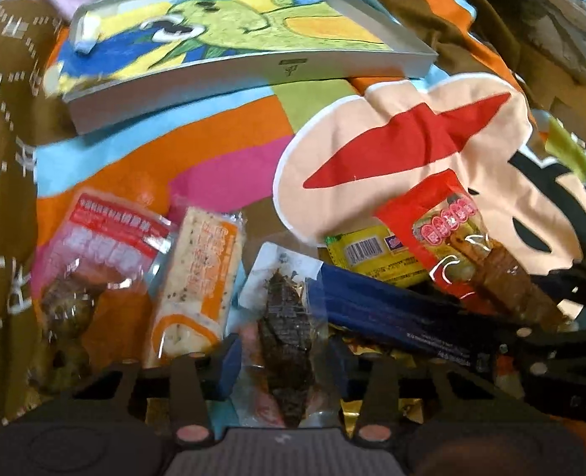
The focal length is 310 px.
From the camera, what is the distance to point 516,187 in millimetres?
234

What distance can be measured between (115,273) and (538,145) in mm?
359

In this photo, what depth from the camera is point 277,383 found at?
134 millimetres

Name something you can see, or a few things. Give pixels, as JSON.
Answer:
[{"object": "clear dark-snack packet", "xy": [286, 312]}]

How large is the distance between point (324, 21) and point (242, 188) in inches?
11.48

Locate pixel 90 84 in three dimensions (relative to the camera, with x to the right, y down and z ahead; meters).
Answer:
(-0.132, -0.107, 0.156)

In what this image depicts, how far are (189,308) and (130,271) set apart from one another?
0.112 feet

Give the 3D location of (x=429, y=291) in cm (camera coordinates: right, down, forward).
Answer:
(9.0, 3.4, 18.7)

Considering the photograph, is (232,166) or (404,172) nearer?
(232,166)

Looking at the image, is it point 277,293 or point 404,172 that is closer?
point 277,293

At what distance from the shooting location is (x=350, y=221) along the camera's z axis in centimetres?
22.1

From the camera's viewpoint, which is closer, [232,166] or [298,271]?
[298,271]

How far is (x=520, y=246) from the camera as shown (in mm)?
207

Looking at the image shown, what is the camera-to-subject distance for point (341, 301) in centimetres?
16.9

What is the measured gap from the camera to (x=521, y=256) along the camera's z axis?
203 millimetres

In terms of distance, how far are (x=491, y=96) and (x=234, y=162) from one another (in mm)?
289

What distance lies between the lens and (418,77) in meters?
0.295

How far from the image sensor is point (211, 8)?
30.1cm
